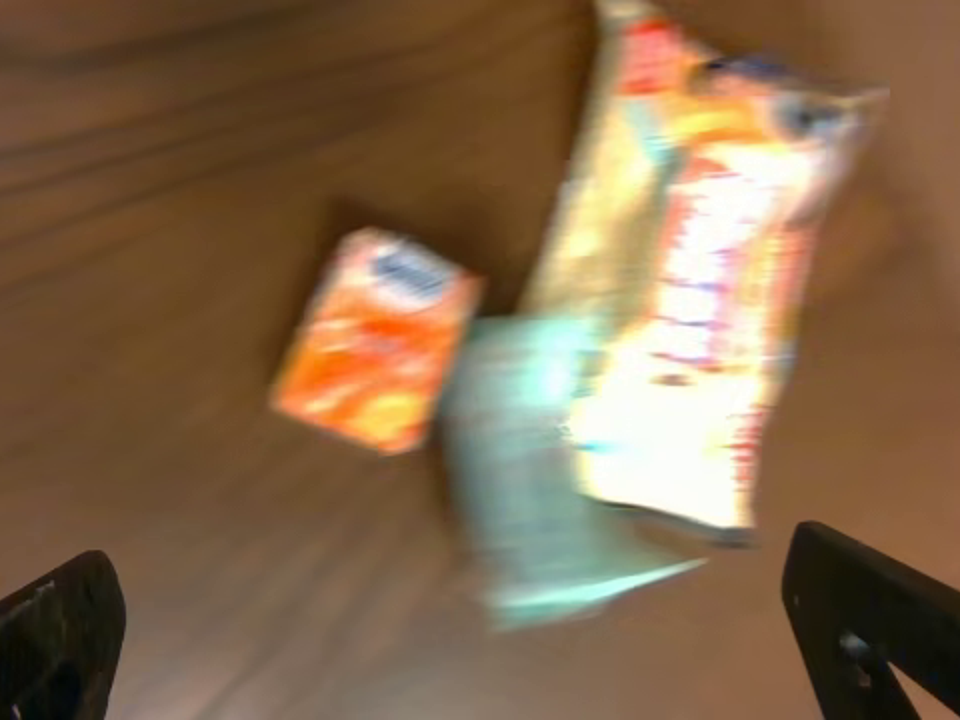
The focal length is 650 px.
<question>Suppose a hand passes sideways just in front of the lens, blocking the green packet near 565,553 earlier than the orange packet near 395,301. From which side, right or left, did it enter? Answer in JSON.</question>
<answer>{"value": "right"}</answer>
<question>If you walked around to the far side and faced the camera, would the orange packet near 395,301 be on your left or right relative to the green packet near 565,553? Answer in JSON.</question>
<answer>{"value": "right"}</answer>
